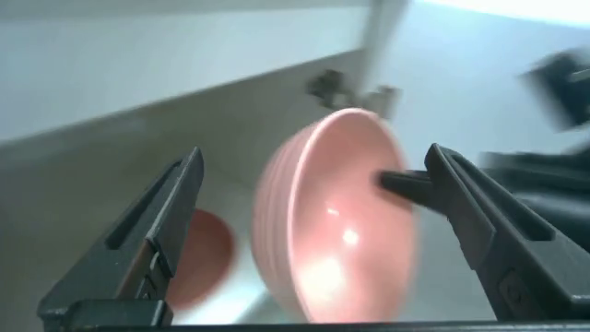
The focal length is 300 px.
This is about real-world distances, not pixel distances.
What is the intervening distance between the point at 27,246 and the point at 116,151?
0.700 ft

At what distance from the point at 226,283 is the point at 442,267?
263 mm

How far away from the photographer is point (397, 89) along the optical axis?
294mm

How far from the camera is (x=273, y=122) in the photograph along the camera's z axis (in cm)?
40.4

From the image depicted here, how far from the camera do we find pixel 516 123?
0.865ft

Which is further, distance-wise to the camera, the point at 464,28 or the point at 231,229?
the point at 231,229

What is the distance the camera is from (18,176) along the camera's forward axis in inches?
16.91

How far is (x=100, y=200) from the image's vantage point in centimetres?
42.8

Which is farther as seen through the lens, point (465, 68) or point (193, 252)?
point (193, 252)

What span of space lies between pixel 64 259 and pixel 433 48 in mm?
450

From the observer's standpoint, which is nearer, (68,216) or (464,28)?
(464,28)

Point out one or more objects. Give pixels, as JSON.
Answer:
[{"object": "pink bowl", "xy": [336, 221]}]

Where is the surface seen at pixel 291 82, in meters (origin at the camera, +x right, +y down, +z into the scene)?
(-0.003, -0.106, 0.354)

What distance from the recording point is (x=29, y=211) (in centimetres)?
38.5

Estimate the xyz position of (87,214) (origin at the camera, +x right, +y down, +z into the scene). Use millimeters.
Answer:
(-281, 57, 402)

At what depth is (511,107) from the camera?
0.852 ft

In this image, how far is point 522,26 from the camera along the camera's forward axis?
0.759 feet

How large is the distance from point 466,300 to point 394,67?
30.1 centimetres
